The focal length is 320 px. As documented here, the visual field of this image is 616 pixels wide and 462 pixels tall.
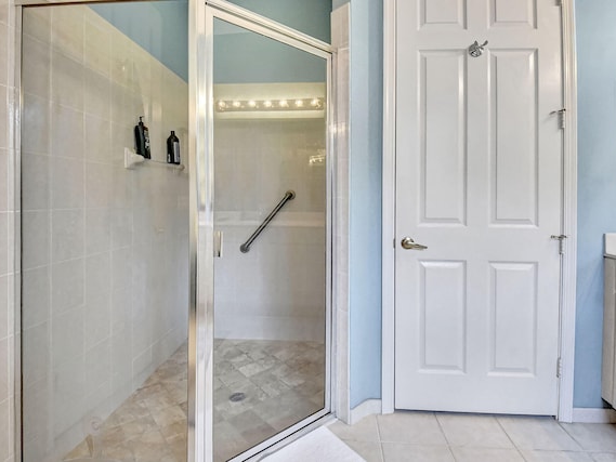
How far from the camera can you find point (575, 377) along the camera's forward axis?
5.49 feet

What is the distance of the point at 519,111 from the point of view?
1637 mm

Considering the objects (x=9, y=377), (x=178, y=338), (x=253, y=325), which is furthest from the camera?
(x=253, y=325)

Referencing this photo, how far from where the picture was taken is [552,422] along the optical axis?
1657 millimetres

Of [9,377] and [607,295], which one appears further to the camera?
[607,295]

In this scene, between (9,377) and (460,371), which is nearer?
(9,377)

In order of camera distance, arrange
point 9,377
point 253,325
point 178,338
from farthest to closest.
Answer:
point 253,325, point 178,338, point 9,377

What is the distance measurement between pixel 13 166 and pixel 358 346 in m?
1.69

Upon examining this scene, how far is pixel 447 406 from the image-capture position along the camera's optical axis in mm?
1695

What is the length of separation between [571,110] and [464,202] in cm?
67

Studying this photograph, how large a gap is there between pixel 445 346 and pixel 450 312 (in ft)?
0.61

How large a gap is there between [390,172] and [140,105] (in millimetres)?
1361

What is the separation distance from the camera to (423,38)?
164cm

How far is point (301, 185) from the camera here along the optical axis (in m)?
1.83

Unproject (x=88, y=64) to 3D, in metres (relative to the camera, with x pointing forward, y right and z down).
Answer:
(1.41, -1.01, -0.76)

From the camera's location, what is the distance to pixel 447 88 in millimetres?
1648

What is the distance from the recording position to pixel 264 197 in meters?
1.82

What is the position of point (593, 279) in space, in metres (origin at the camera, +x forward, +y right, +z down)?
(1.65, 1.45, 0.25)

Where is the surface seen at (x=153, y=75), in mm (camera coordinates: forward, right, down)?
(1648, -826, -829)

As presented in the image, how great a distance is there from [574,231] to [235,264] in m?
1.73

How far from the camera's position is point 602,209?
64.6 inches

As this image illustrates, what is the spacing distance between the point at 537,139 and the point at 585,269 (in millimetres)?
709

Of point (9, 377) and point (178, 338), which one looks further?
point (178, 338)
